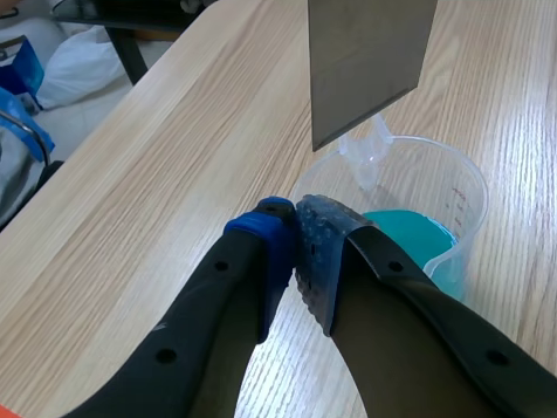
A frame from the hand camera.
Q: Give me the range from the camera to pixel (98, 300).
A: 32.5 cm
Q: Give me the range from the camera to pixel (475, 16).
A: 46.0 cm
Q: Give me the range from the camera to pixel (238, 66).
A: 48.8 cm
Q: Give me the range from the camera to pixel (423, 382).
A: 7.8 cm
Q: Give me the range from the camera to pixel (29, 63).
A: 189.7 cm
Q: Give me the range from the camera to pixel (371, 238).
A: 10.1 cm
